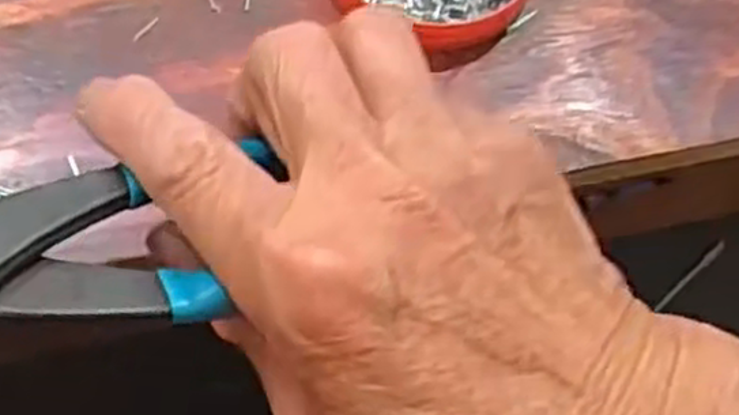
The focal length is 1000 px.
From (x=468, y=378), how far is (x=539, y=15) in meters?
0.218

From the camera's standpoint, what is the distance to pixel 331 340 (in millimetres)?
190

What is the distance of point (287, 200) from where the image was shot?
200 millimetres

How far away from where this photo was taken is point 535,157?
22.2 centimetres

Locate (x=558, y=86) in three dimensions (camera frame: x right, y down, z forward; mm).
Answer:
(67, -44, 370)

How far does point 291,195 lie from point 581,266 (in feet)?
0.211

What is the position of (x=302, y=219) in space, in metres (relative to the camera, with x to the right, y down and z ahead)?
(-0.013, 0.002, 0.196)

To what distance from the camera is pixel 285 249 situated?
0.191 metres

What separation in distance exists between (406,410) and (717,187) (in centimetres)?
122.7

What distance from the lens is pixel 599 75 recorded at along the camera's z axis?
0.375m

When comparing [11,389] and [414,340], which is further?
[11,389]

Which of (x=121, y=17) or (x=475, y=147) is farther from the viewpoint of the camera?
(x=121, y=17)

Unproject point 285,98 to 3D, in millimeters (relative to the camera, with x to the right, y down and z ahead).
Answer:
(-18, -23, 215)

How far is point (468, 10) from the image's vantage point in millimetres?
375

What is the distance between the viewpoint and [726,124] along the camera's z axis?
14.62 inches

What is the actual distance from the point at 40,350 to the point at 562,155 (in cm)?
74.1

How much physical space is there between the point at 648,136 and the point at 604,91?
0.022 metres

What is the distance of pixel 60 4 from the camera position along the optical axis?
369 millimetres

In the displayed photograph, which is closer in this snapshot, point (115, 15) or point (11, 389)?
point (115, 15)

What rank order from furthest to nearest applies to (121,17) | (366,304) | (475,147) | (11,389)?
(11,389)
(121,17)
(475,147)
(366,304)

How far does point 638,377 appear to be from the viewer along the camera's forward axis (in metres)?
0.207

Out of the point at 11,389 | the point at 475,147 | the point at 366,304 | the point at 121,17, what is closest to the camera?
the point at 366,304

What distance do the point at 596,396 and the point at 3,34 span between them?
261mm
